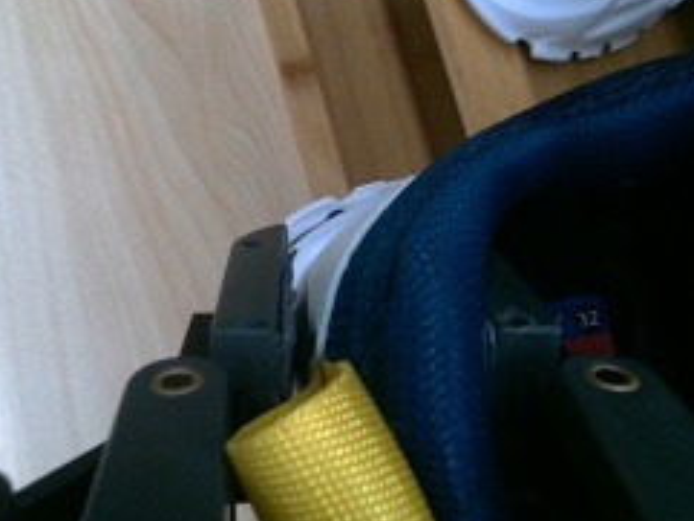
The point at <298, 38> lies at roughly 14.6 inches from the camera.
Out of the point at <447, 418> and the point at <416, 56>, closest to the camera is the point at <447, 418>.
The z-distance from the camera to the point at <295, 110> is 14.4 inches.
The point at <44, 453> appears at a camera distance of 12.3 inches.
The distance between the lens and the point at <67, 139> is 13.0 inches.
By my estimate, the point at <7, 151> is 12.7 inches from the camera.
The Euclidean distance from the point at <416, 56> to the point at <295, 110> measures 3.5 inches.
